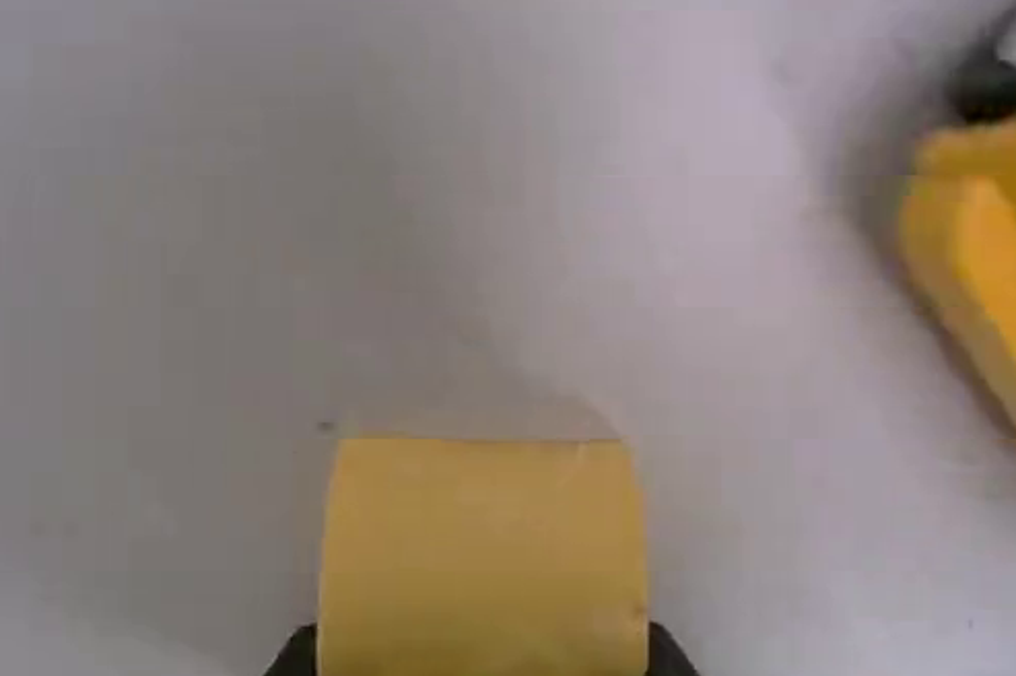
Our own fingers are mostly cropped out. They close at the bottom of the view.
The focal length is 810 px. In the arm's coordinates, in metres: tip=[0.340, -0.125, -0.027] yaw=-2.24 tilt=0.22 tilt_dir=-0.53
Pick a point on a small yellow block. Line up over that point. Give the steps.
Small yellow block: at (483, 538)
Going straight down, the gripper lands at: (479, 672)
Error right in the picture ≈ 0.001 m
Error up in the picture ≈ 0.023 m
Picture right, in the arm's axes = (cos(yaw), sin(yaw)) = (cos(-2.24), sin(-2.24)) = (-0.620, -0.784)
Picture up, in the arm's axes = (-sin(yaw), cos(yaw)) = (0.784, -0.620)
Move = error right * picture right + error up * picture up = 0.001 * (-0.620, -0.784) + 0.023 * (0.784, -0.620) = (0.017, -0.015) m
Target = tip + move = (0.340, -0.125) + (0.017, -0.015) = (0.357, -0.140) m
Length of the move = sqrt(0.017^2 + (-0.015)^2) = 0.023 m
Lined up to begin with (within 0.02 m)? 0.023 >= 0.02, so no
